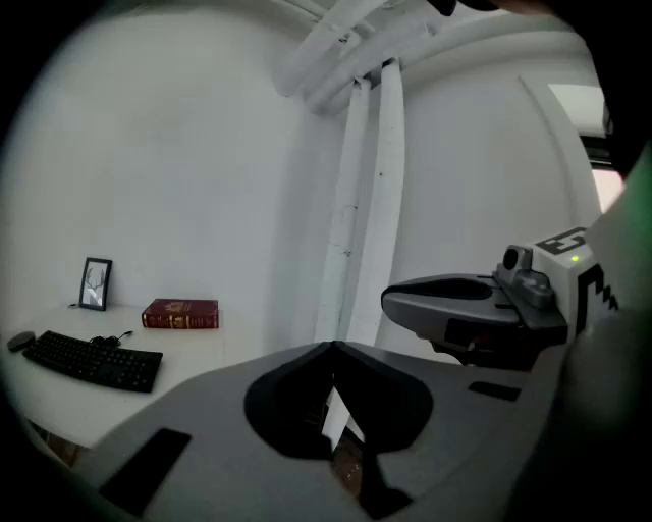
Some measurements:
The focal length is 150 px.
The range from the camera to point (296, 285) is 80.7 centimetres.
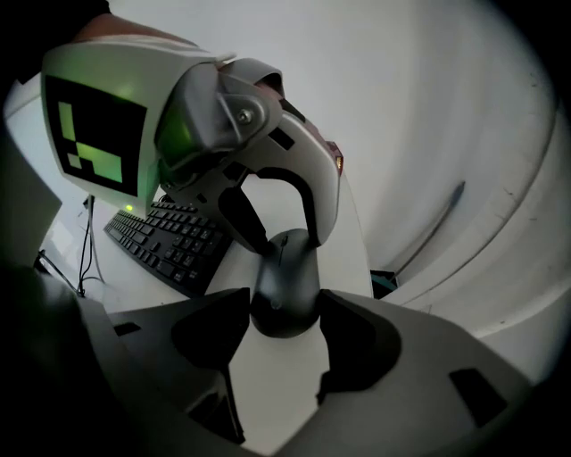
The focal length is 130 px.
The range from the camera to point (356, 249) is 15.7 centimetres.
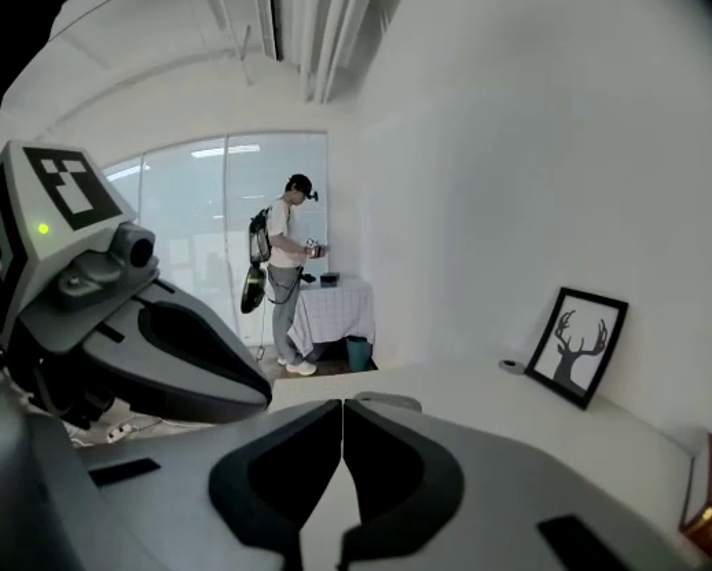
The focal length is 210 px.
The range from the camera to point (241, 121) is 174.2 centimetres.
